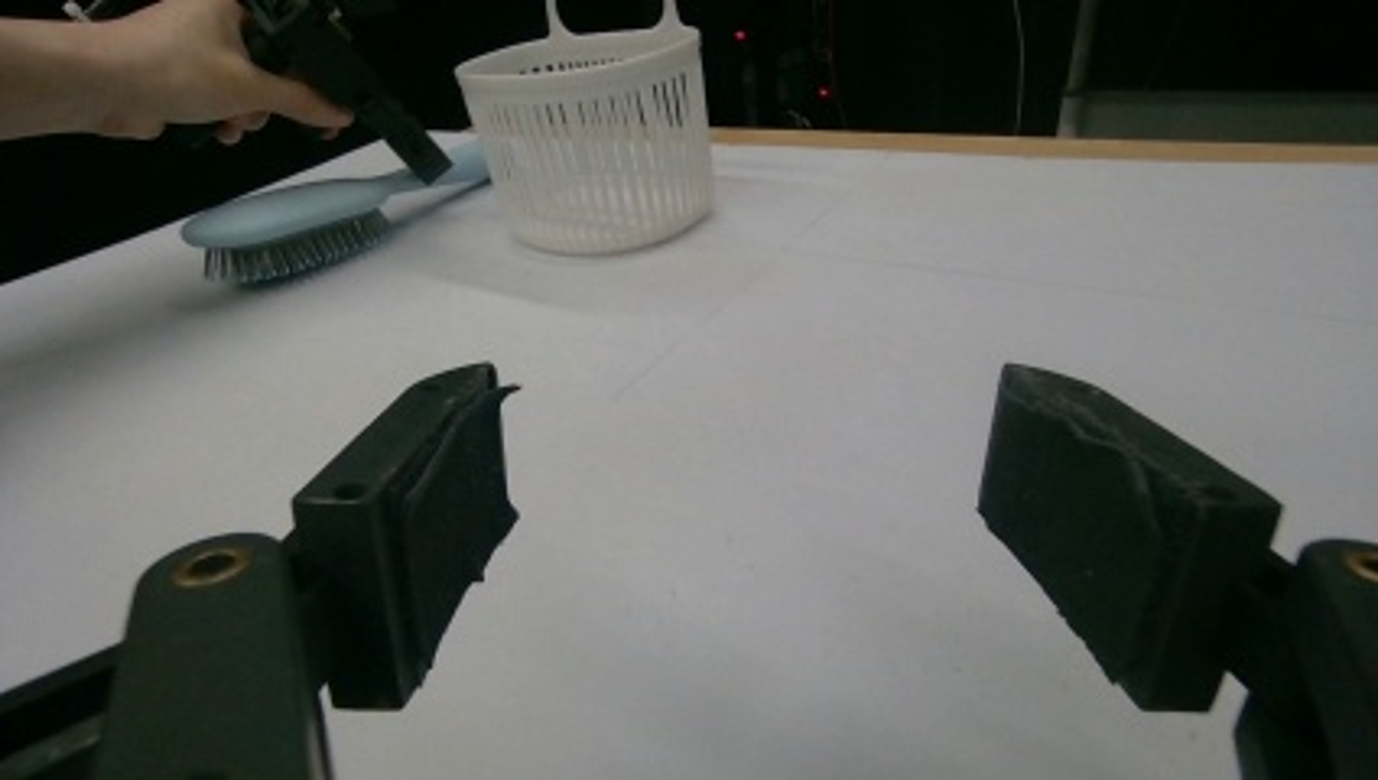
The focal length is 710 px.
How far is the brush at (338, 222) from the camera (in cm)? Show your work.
Actual span ≈ 4.5 cm
Edge pixels: (329, 180), (346, 256)
Span in pixels = √((346 − 329)² + (256 − 180)²) = 78 px
Distance from the camera = focal length × actual span / span in pixels = 710 × 4.5 / 78 = 41.0 cm
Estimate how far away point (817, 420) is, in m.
0.24
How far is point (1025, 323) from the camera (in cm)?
26.4
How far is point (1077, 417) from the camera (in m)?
0.08
